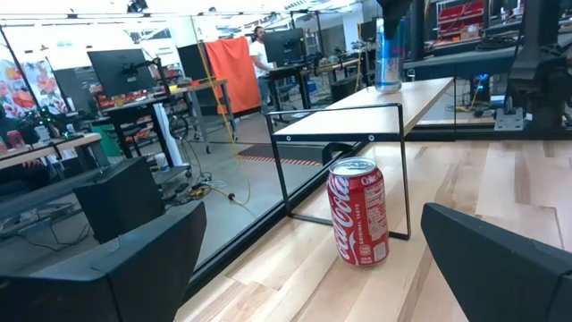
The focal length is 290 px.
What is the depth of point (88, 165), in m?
2.651
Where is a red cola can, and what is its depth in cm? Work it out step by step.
Position in the image: (356, 189)
Edges: (352, 157), (363, 265)
Size in the image = sqrt((363 - 352)**2 + (265 - 157)**2) = 109 px
Physical size ~ 12.7 cm
Distance = focal length * physical size / size in the image = 290 * 12.7 / 109 = 33.8 cm
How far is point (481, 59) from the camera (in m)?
0.690
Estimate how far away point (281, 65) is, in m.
4.654
